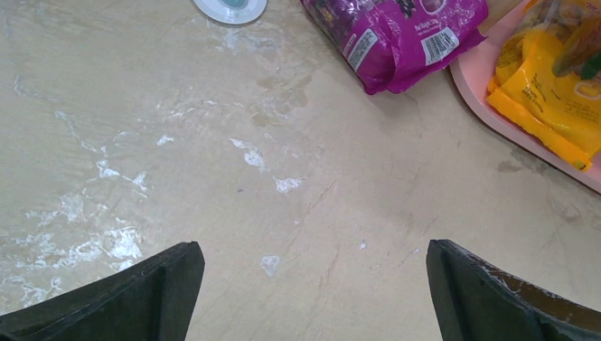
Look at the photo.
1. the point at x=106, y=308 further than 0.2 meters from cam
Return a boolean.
False
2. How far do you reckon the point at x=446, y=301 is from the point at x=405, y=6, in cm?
It comes to 28.6 centimeters.
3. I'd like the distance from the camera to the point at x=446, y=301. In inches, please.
I'd estimate 5.0 inches.
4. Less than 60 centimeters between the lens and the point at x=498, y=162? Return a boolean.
True
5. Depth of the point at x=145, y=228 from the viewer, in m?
About 0.309 meters from the camera.
